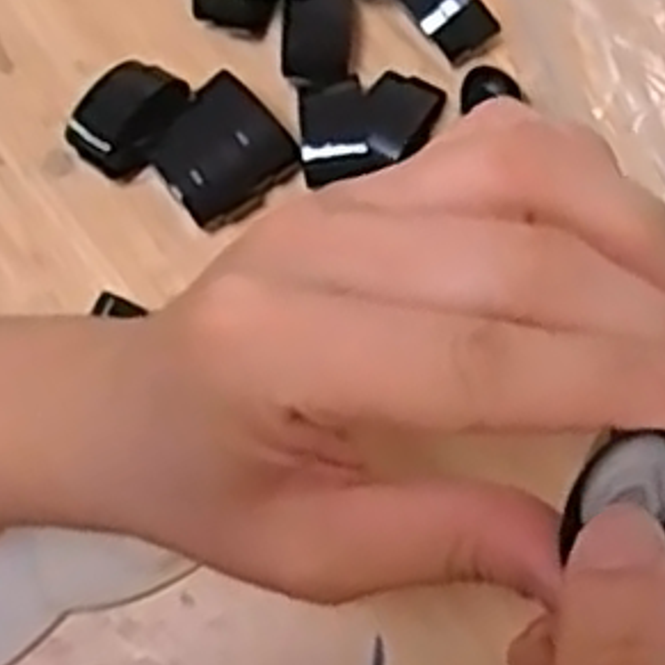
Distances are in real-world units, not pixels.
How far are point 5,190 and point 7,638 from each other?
124mm

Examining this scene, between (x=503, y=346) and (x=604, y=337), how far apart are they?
0.053 feet

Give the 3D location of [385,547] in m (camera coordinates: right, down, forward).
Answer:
(0.009, 0.038, 0.235)

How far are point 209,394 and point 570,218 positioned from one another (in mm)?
67

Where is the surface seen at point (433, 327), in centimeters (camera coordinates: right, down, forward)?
(1.6, -0.1, 21.2)

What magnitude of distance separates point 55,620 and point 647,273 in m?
0.19

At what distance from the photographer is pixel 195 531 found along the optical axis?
0.817 feet

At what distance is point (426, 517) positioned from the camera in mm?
233

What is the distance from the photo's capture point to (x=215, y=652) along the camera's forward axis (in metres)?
0.34

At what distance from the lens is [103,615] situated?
0.35m

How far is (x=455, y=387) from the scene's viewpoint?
0.21m

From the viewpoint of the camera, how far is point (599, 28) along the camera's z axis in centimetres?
37.6

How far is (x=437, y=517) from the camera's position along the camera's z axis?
0.23 meters

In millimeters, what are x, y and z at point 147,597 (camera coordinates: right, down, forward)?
(-47, 67, 349)

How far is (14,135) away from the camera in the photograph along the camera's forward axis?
389 mm

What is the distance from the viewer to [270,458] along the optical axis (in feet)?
0.75
